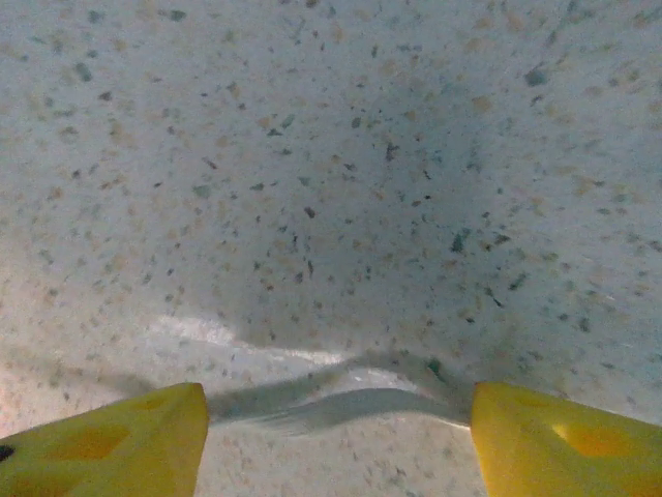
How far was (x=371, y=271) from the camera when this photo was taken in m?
0.10

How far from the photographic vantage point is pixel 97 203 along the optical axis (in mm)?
106

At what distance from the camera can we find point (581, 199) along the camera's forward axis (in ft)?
0.28

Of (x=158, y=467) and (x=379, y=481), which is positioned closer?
(x=158, y=467)

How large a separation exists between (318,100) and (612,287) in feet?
0.25

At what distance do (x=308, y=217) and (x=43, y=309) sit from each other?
0.09 metres

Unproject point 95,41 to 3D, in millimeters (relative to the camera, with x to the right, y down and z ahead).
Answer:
(-56, -50, 94)

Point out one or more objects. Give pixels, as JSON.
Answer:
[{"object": "lace", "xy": [341, 406]}]

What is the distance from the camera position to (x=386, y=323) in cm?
10.0

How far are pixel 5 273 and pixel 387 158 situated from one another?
4.53 inches

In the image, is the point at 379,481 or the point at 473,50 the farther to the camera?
the point at 379,481

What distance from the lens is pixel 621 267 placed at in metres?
0.09

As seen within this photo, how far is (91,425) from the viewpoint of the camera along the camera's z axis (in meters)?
0.07

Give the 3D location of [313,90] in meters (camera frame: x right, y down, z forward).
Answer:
(-0.004, -0.036, 0.089)

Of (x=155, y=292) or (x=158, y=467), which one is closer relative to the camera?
(x=158, y=467)

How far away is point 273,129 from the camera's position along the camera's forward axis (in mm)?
92

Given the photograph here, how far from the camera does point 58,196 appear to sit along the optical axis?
0.11 meters

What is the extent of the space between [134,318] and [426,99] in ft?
0.31
